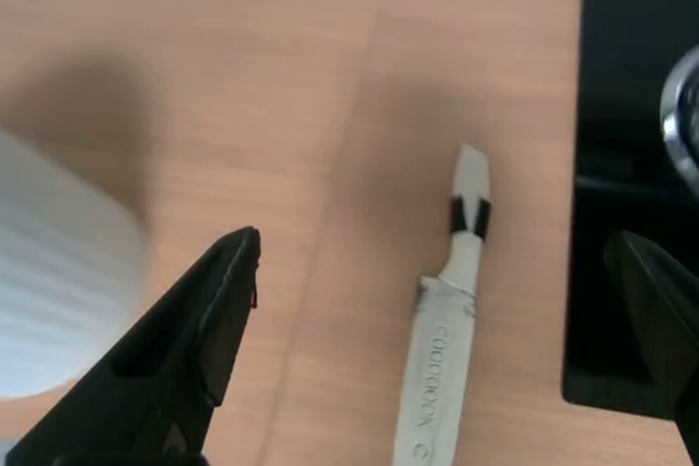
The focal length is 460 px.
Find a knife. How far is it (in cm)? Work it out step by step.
Position in the image: (437, 367)
Edges: (415, 316), (473, 326)
Size in pixels = sqrt((473 - 415)^2 + (326 - 316)^2) = 59 px
Physical size: about 4.3 cm
Distance from the camera = focal length * physical size / size in pixels = 460 * 4.3 / 59 = 33.5 cm
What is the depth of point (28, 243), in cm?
26.2
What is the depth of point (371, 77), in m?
0.440
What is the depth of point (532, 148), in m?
0.393
